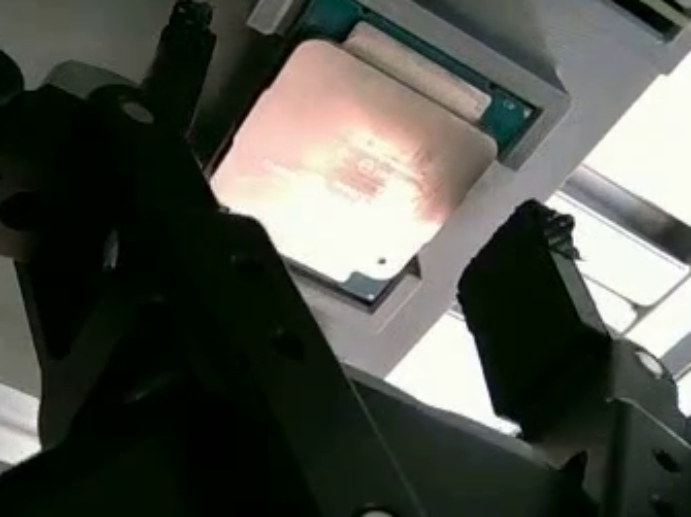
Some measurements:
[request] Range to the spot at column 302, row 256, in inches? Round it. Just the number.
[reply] 6
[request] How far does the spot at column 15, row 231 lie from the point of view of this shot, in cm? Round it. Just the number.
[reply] 10
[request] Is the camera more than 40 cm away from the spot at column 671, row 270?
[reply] No.
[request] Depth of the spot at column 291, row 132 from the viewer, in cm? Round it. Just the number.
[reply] 14
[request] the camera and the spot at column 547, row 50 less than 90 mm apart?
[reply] No.
